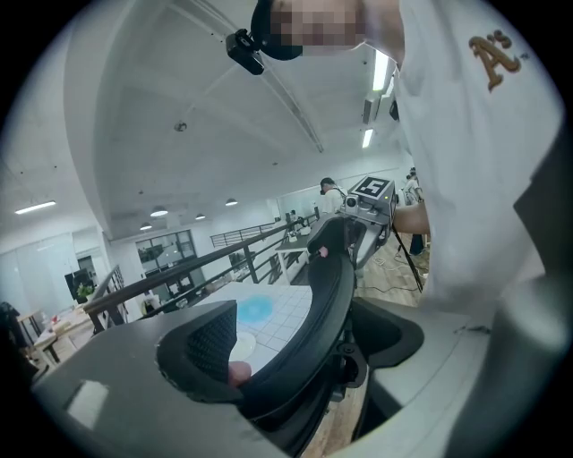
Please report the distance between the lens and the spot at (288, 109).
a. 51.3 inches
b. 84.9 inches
b. 84.9 inches

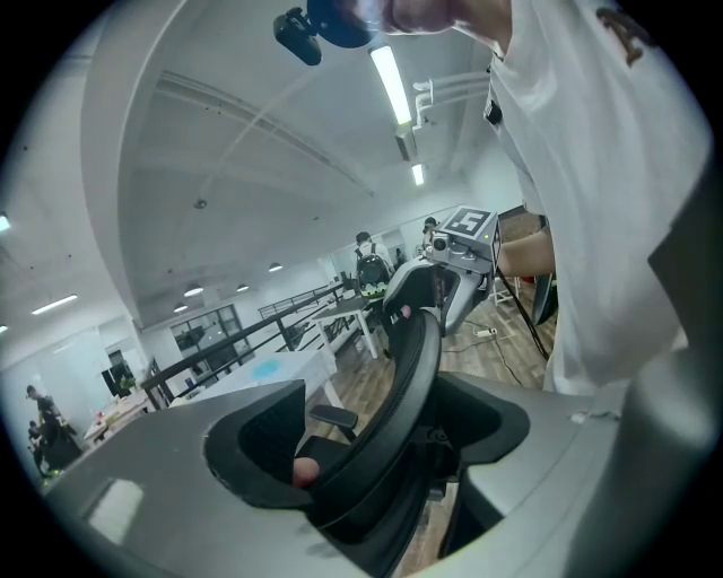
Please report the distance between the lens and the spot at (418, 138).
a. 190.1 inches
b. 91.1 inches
b. 91.1 inches

